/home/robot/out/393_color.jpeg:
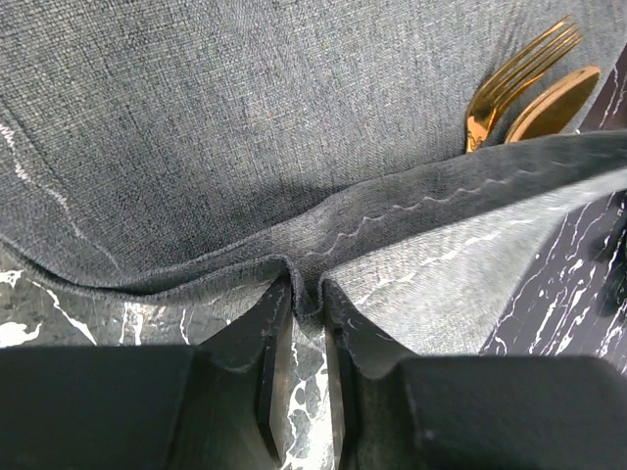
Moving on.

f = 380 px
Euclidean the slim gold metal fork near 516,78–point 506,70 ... 8 millimeters
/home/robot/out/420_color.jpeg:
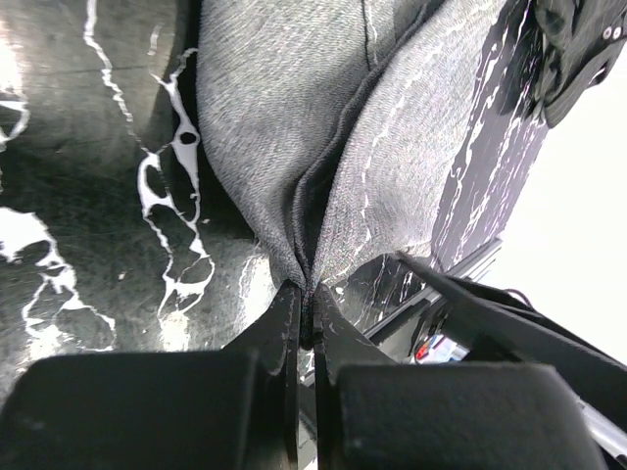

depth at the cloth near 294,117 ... 154 millimeters
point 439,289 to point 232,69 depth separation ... 42 millimeters
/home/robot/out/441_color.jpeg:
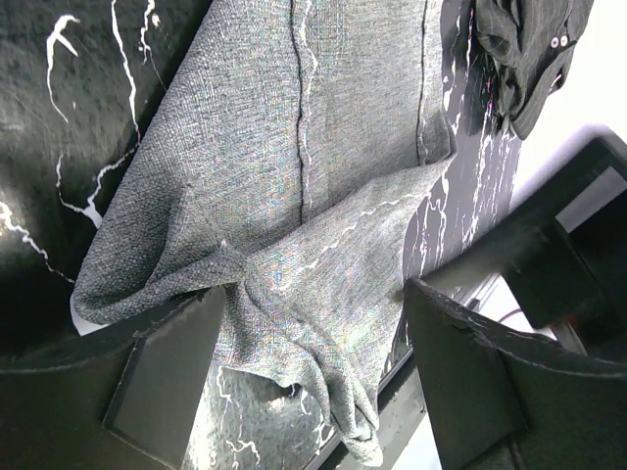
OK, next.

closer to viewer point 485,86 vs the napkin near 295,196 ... the napkin near 295,196
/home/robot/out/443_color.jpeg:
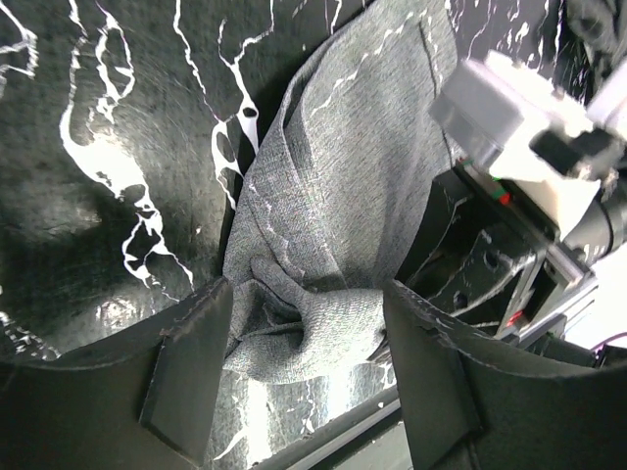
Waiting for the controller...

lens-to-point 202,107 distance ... 157 millimeters
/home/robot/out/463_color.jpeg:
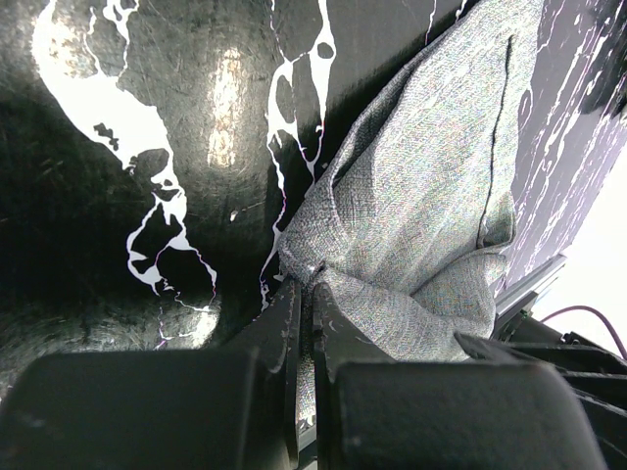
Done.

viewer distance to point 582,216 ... 640 millimeters
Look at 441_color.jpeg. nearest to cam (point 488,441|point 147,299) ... point 488,441
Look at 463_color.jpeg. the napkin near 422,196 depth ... 196 millimeters
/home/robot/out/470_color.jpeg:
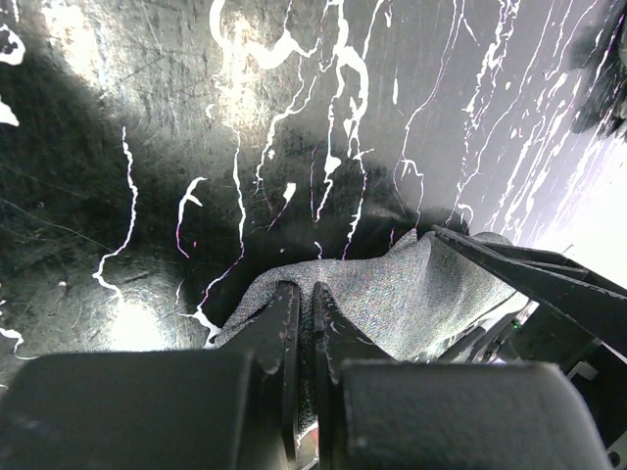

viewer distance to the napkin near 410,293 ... 188 millimeters
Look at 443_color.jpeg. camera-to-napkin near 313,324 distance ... 182 millimeters
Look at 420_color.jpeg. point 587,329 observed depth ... 765 millimeters
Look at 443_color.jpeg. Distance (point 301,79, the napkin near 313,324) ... 114 millimeters
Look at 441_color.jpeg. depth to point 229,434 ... 199 millimeters
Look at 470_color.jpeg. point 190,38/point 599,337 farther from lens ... point 599,337
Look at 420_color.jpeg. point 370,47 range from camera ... 181 millimeters
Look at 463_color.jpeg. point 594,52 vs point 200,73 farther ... point 594,52
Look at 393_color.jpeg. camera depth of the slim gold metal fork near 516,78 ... 205 millimeters
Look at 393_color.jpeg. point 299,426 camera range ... 225 millimeters
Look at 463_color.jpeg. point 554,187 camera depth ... 407 millimeters
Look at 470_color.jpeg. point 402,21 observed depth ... 135 millimeters
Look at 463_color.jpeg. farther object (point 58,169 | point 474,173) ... point 474,173
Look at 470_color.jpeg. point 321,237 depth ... 167 millimeters
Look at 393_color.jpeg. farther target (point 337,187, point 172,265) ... point 337,187
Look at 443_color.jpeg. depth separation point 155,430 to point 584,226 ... 105 millimeters
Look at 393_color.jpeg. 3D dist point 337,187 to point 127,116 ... 90 millimeters
